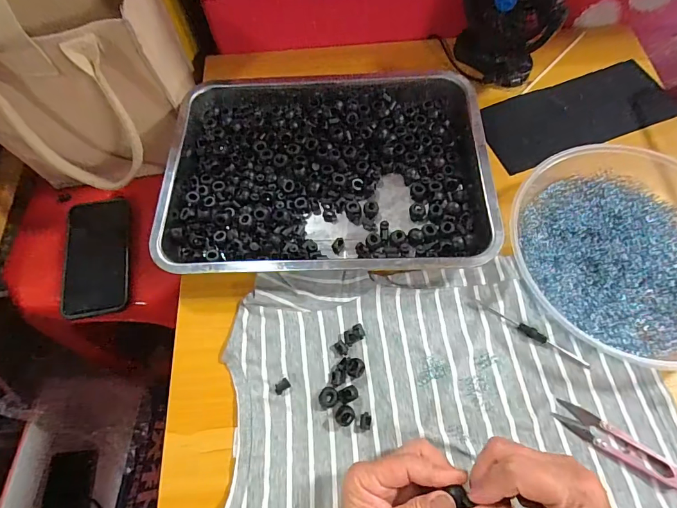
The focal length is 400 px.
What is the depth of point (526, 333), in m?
0.373
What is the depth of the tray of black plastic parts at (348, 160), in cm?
45.0
